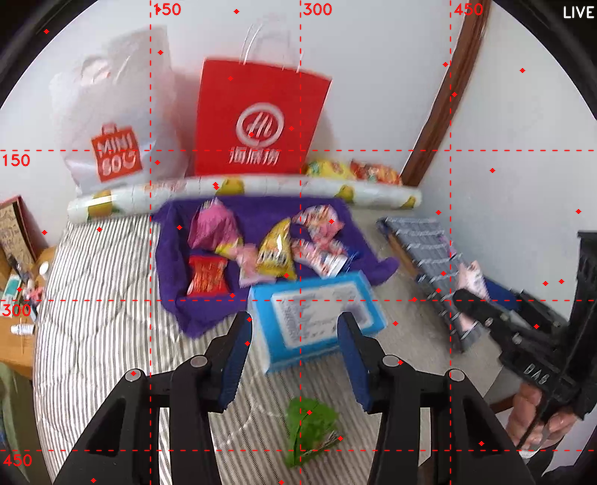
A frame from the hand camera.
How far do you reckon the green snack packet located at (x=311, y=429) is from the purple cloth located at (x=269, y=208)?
36.6 centimeters
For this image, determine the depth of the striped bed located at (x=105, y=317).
22.3 centimeters
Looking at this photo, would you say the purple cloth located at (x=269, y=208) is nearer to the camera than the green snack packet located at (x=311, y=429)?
no
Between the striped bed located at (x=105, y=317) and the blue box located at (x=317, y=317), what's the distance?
28.3 centimeters
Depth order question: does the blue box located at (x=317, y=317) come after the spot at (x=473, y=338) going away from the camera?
no
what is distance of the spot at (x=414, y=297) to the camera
39.7 centimeters
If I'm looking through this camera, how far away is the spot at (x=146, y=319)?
24.6 centimeters
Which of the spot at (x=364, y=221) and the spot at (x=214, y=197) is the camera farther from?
the spot at (x=364, y=221)
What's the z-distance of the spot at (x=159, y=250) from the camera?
27.6 centimeters
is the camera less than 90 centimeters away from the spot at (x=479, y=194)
yes
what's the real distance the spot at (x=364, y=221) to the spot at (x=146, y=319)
48.3 centimeters
